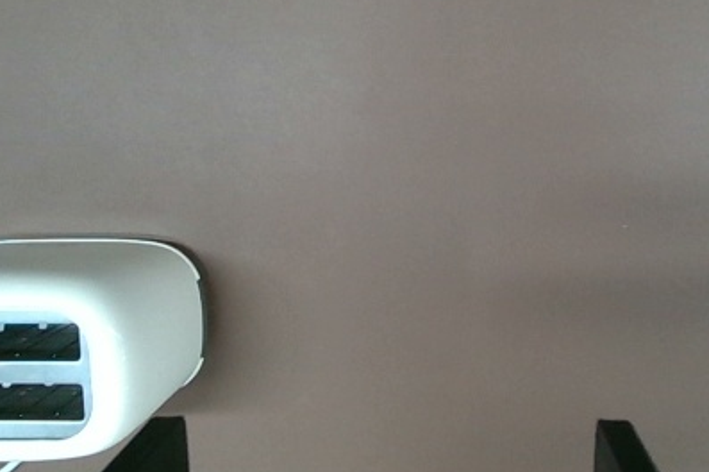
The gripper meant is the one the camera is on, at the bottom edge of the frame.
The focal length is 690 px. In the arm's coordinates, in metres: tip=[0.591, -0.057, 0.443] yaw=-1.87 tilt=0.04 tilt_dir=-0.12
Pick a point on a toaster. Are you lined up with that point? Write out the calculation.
Toaster: at (29, 345)
Going straight down, the gripper lands at: (427, 244)
Offset right in the image ≈ -0.284 m
Offset up in the image ≈ -0.055 m
Image right, in the arm's axes = (cos(yaw), sin(yaw)) = (cos(-1.87), sin(-1.87)) = (-0.295, -0.956)
Image up, in the arm's axes = (-sin(yaw), cos(yaw)) = (0.956, -0.295)
Move = offset right × image right + offset up × image up = -0.284 × (-0.295, -0.956) + (-0.055) × (0.956, -0.295) = (0.031, 0.288) m
Target = tip + move = (0.591, -0.057) + (0.031, 0.288) = (0.622, 0.231) m
Length of the move = √(0.031² + 0.288²) = 0.290 m
Lined up (within 0.02 m)? 0.290 ≥ 0.02, so no
